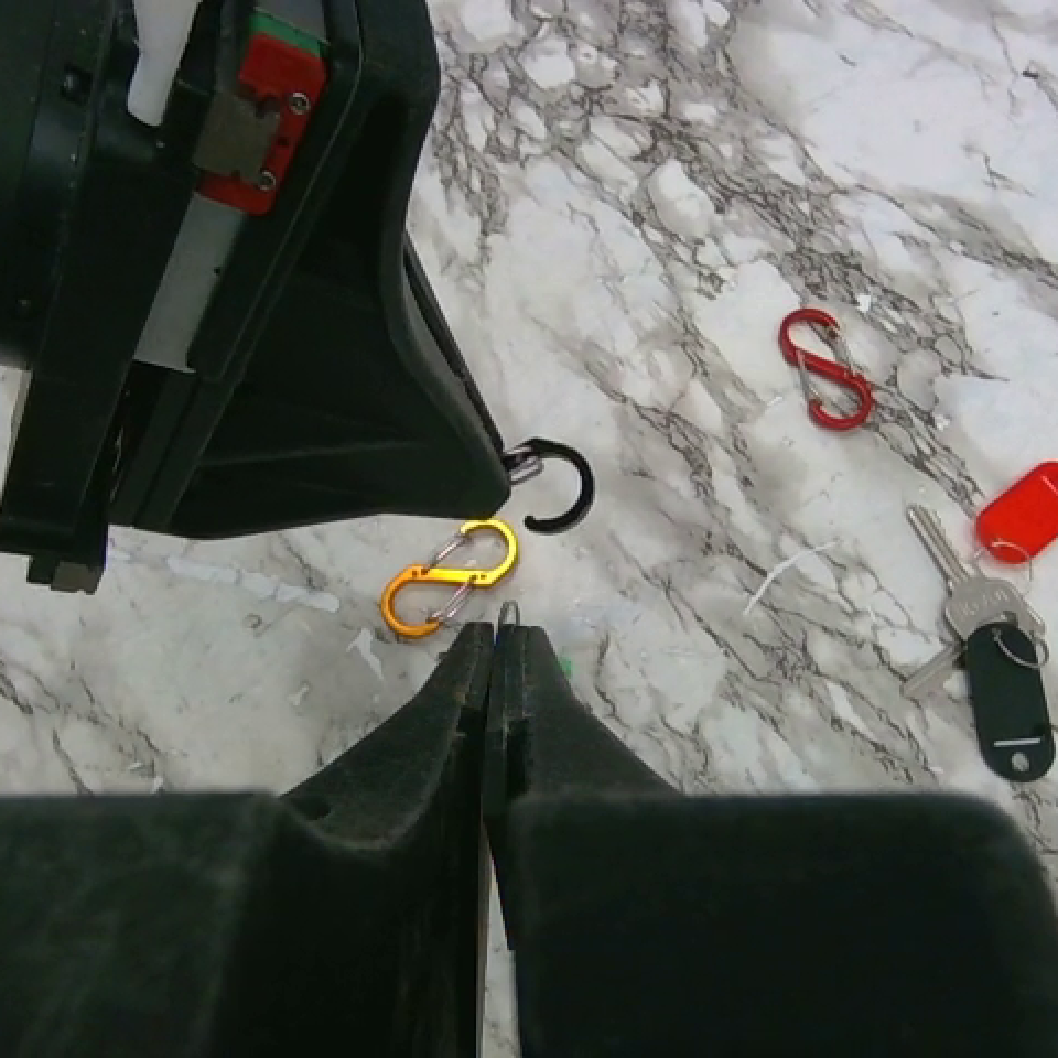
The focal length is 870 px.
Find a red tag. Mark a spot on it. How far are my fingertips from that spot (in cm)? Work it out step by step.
Where the fingertips would meet: pixel (500, 639), depth: about 14.9 cm
Red tag: pixel (1052, 497), depth: about 29.3 cm
Forward = object depth - fingertip depth = 29.3 - 14.9 = 14.4 cm
Right of the fingertips: about 18.1 cm
Down from the fingertips: about -3.1 cm
Total distance = sqrt(forward^2 + right^2 + down^2) = sqrt(14.4^2 + 18.1^2 + (-3.1)^2) = 23.3 cm
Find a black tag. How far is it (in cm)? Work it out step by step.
Position in the image: (1012, 732)
Edges: (994, 625), (1023, 781)
Size in the image = sqrt((1023 - 994)^2 + (781 - 625)^2) = 159 px
True size: about 4.8 cm
Distance = focal length * true size / size in the image = 870 * 4.8 / 159 = 26.3 cm
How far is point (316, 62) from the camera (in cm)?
8.7
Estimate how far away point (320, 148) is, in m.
0.094
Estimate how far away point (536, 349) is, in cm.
32.4
